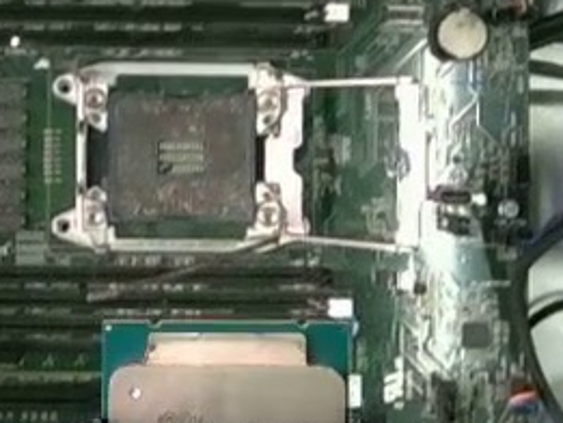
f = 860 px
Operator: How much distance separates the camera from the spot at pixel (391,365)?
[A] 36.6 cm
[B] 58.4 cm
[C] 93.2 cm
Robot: A
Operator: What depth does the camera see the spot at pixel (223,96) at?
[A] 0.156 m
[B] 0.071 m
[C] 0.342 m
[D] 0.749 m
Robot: C
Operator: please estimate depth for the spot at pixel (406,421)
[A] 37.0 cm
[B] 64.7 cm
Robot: A
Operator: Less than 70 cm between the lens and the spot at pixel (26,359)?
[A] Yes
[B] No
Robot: A
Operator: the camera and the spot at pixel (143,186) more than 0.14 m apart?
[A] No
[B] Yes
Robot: B
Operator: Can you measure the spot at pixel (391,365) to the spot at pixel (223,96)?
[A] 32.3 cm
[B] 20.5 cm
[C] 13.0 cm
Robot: C
